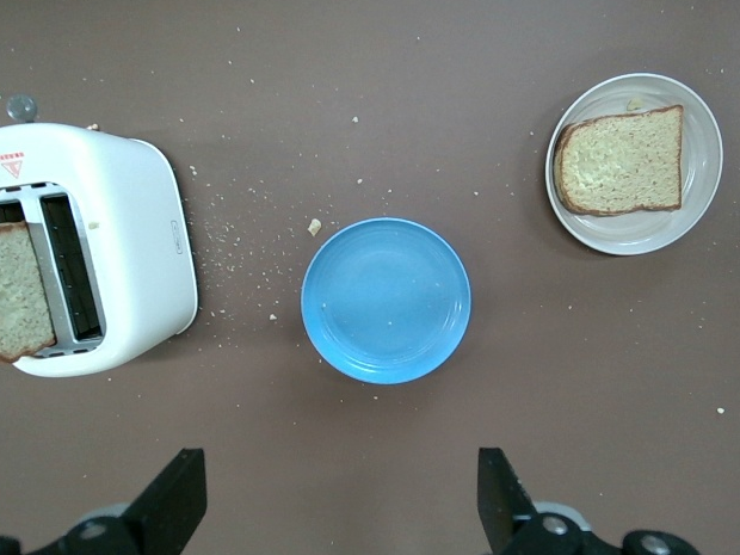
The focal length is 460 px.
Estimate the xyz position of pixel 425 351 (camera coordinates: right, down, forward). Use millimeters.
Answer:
(67, 90, 561)

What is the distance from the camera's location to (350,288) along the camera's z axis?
1.819 feet

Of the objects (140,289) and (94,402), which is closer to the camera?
(140,289)

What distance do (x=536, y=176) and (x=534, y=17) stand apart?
0.174 m

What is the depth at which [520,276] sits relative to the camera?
0.556 m

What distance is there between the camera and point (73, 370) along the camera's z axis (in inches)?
16.09

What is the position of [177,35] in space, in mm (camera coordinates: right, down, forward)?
(-216, -272, 519)

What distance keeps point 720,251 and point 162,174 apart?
2.140ft

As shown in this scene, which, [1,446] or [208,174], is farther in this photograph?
[1,446]

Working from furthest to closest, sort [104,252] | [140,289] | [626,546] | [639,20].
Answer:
[639,20], [140,289], [104,252], [626,546]

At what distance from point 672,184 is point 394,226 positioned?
0.317 m

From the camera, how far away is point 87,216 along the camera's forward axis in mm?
388

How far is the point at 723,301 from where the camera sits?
55.7 centimetres

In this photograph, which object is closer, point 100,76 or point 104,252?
point 104,252

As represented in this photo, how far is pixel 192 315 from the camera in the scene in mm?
546

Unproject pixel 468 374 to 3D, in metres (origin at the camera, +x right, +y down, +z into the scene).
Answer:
(0.123, 0.121, 0.576)

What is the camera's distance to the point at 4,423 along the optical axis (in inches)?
23.32

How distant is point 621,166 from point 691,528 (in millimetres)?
489

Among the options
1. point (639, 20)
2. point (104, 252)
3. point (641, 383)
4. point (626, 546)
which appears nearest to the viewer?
point (626, 546)

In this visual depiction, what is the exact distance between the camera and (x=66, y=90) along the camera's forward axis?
0.529 meters

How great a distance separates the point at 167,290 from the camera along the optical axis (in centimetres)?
47.3

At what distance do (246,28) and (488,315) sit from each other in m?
0.434

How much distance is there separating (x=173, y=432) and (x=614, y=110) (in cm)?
66.2
